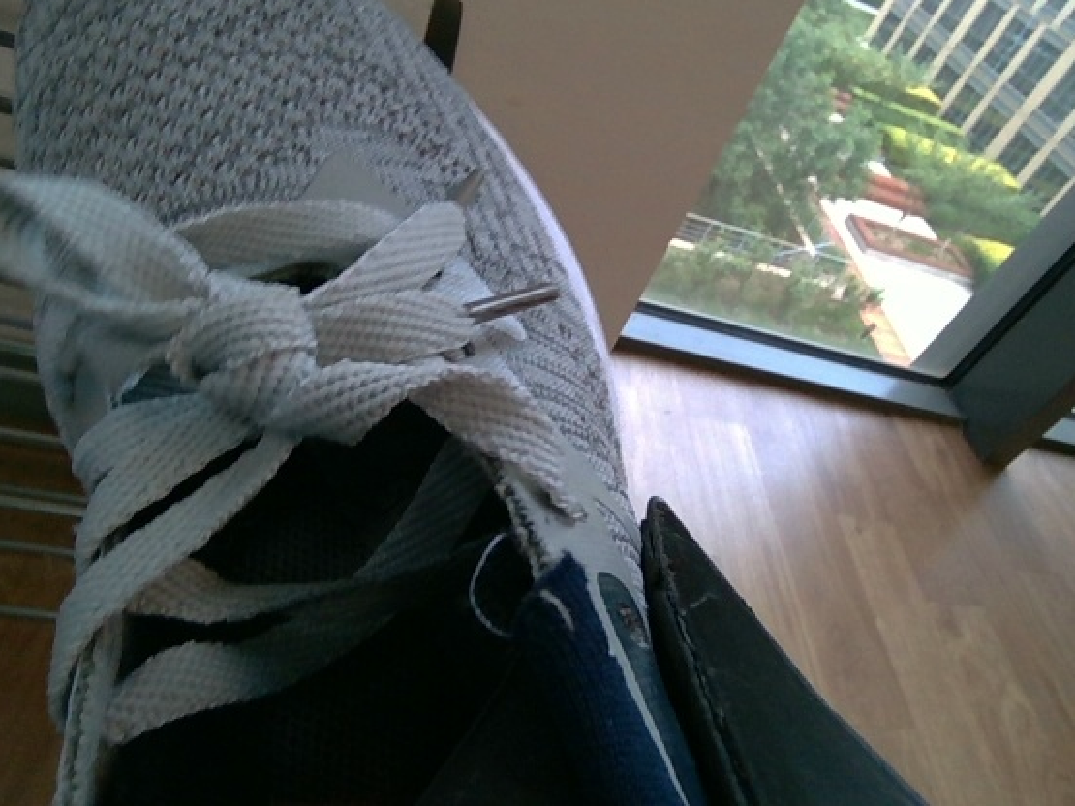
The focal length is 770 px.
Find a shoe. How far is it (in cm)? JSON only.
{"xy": [384, 380], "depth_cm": 7.8}
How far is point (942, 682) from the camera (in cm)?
86.3
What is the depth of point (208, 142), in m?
0.117
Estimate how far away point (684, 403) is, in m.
1.070
